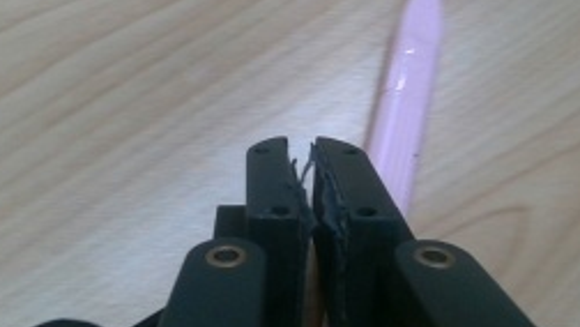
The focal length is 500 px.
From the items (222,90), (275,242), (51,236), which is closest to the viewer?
(275,242)

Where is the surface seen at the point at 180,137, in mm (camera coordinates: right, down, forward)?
(-27, -6, 122)

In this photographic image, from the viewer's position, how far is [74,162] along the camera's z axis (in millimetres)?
117

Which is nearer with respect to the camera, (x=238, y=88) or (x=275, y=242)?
(x=275, y=242)

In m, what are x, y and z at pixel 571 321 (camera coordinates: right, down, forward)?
(0.064, 0.036, 0.113)

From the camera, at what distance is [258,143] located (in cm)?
11.9

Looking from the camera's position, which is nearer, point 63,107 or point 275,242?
point 275,242

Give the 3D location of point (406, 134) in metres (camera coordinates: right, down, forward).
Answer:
(0.029, -0.007, 0.129)

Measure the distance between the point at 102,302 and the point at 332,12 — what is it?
97mm

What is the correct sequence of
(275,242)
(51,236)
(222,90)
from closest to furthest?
(275,242)
(51,236)
(222,90)

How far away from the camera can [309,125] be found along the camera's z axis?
127 millimetres

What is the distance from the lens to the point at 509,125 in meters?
0.13

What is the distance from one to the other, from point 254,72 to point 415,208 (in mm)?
54

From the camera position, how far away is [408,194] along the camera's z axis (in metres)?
0.12

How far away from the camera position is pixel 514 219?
122 mm

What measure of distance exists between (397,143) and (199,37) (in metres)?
0.06

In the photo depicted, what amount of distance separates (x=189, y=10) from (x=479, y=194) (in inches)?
3.57

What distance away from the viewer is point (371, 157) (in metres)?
0.12

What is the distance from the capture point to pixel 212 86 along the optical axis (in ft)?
0.42

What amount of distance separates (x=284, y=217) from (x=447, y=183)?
60mm

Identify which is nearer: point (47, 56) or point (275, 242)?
point (275, 242)

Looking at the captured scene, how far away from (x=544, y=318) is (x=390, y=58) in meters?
0.07

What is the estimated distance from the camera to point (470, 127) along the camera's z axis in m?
0.13
